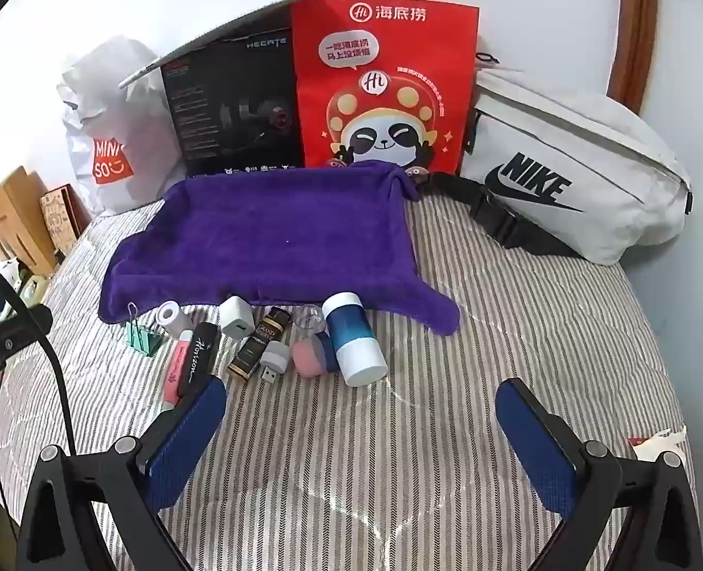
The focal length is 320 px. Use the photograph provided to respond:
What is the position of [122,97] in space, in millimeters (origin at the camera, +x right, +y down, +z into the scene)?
(-333, -270, 304)

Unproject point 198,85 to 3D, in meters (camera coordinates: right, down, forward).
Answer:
(-0.223, -0.288, 0.350)

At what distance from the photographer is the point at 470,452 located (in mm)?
207

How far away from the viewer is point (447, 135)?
38.7cm

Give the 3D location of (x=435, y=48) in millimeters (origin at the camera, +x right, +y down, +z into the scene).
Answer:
(100, -292, 298)

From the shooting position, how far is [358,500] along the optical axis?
0.618 ft

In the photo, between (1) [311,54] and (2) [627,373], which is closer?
(2) [627,373]

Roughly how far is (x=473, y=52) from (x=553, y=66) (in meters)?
0.205

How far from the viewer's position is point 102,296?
11.43 inches

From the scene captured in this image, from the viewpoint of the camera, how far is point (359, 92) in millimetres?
352

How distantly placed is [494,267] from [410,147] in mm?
202

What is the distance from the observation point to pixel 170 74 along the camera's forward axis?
1.083 ft

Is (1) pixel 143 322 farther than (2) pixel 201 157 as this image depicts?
No

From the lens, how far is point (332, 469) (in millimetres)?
206

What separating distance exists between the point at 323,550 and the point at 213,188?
0.459 meters

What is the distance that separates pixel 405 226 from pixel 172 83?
0.401 m

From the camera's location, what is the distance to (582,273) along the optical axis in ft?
1.072

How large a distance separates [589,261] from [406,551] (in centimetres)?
40.1

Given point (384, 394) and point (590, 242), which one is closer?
point (384, 394)

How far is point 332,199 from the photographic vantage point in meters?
0.417

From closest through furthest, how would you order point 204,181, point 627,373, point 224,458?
point 224,458
point 627,373
point 204,181

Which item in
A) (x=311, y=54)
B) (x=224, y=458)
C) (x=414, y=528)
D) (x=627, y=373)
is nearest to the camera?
(x=414, y=528)

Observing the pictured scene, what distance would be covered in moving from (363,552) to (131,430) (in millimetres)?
226
